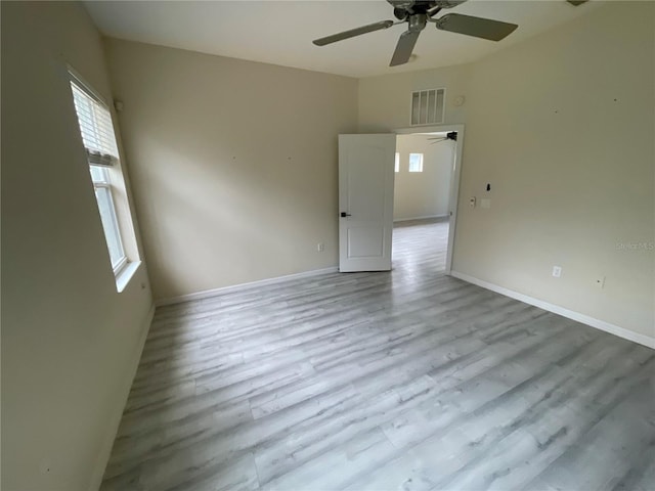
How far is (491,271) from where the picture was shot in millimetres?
3523

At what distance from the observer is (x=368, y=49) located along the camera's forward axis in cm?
294

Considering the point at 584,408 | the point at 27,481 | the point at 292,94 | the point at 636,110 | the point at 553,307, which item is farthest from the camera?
the point at 292,94

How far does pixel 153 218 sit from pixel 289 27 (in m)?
2.33

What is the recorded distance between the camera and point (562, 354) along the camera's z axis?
7.47 ft

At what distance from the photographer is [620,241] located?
2414 mm

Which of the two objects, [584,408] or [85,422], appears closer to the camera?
[85,422]

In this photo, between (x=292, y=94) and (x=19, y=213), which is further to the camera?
(x=292, y=94)

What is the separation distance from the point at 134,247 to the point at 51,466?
83.9 inches

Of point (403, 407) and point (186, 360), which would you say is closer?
point (403, 407)

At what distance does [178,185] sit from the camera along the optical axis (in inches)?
122

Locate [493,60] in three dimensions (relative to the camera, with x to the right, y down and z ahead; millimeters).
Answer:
(1845, -2049, 3119)

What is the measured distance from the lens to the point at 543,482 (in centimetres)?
135

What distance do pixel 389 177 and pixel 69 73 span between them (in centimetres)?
338

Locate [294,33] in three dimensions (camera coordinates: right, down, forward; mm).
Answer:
(-302, -1928, 2553)

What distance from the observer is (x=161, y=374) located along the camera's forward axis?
215 cm

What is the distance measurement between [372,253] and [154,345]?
292 cm

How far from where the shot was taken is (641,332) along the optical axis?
2.40 m

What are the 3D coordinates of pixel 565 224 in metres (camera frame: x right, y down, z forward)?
(2.33, -0.21, 2.76)

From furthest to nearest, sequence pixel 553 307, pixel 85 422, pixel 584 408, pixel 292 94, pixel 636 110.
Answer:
pixel 292 94
pixel 553 307
pixel 636 110
pixel 584 408
pixel 85 422

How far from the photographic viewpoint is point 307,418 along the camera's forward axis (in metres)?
1.74

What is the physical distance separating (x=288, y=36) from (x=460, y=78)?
2.15 meters

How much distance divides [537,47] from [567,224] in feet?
5.73
